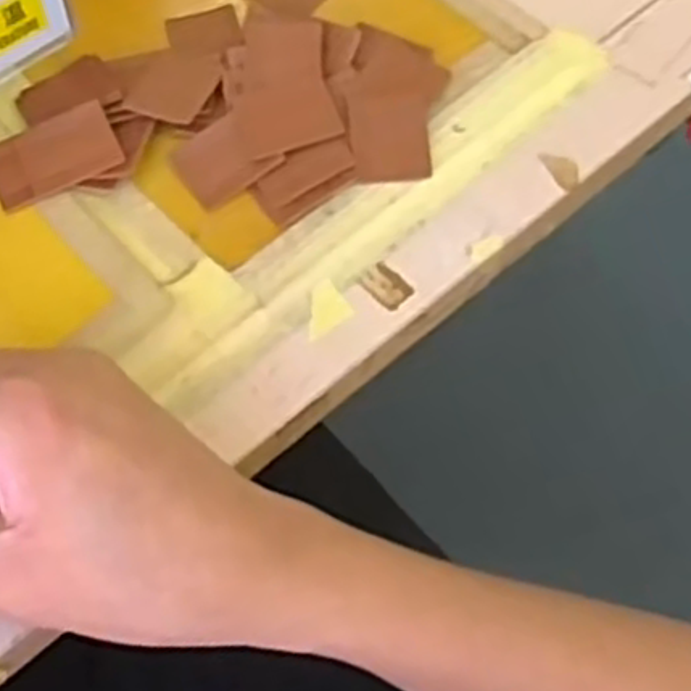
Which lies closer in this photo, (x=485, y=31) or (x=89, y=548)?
(x=89, y=548)

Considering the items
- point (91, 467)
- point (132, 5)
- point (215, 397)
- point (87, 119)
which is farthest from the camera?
point (132, 5)

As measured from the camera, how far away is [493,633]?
356mm

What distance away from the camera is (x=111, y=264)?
410mm

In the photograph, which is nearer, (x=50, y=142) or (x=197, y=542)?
(x=197, y=542)

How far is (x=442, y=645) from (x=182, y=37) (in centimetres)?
28.1

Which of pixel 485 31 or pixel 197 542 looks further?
pixel 485 31

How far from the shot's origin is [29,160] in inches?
16.69

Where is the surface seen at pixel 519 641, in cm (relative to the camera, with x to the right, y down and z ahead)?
(5.6, 9.6, 35.8)

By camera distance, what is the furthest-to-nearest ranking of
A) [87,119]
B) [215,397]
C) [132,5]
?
[132,5] → [87,119] → [215,397]

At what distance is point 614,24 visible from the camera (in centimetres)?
47.6

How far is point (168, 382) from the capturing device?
38.8 centimetres

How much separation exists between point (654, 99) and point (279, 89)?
0.520ft

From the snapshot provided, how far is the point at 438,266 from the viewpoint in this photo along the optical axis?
0.42 metres

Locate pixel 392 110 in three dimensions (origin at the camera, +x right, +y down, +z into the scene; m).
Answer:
(0.019, -0.098, 0.439)

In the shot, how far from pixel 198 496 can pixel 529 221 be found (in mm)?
184

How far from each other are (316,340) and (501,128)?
124 mm

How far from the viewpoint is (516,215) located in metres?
0.43

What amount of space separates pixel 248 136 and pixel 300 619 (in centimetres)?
19.7

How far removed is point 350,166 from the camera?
43.1cm

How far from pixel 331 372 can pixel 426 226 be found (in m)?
0.07

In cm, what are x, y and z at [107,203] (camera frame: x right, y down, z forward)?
(-9.6, -5.7, 42.2)

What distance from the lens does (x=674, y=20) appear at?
0.47 meters
